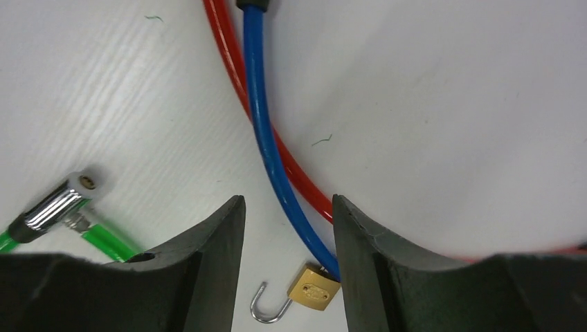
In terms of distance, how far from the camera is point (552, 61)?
0.236 metres

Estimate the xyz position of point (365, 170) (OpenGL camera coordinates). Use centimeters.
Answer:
(5.8, -0.3, -23.5)

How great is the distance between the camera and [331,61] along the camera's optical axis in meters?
0.208

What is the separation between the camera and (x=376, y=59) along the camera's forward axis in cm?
21.3

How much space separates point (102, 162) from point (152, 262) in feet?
0.549

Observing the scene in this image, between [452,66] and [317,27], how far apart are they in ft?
0.354

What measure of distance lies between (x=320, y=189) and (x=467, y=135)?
128 millimetres

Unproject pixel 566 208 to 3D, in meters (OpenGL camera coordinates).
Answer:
(0.259, -0.039, -0.280)

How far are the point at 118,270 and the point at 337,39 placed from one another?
0.656 feet

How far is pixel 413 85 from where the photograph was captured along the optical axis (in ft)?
0.731

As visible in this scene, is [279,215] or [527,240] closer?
[279,215]

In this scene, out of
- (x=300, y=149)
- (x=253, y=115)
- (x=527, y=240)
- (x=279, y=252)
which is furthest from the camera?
(x=527, y=240)

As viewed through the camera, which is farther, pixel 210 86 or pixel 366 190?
pixel 366 190

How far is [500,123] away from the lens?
0.799ft

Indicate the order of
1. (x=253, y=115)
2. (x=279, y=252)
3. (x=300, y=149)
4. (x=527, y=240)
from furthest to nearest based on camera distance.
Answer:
1. (x=527, y=240)
2. (x=279, y=252)
3. (x=300, y=149)
4. (x=253, y=115)

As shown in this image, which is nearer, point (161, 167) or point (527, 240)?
point (161, 167)

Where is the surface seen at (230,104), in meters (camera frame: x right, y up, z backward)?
(-0.042, 0.043, -0.205)

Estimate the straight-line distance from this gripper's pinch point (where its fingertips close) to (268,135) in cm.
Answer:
6.1

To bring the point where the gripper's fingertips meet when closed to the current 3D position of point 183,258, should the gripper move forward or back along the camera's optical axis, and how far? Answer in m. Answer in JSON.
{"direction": "back", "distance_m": 0.077}

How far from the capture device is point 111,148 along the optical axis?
0.201 m

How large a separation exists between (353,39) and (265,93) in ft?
0.245

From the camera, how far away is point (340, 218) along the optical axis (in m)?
0.124

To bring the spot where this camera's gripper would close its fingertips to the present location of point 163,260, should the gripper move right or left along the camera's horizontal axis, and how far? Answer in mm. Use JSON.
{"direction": "left", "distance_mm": 29}

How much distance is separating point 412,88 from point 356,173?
0.076m

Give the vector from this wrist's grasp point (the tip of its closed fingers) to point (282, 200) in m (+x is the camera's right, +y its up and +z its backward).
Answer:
(-0.005, -0.007, -0.061)

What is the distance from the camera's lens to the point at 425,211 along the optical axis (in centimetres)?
25.5

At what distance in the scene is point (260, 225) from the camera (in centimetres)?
23.3
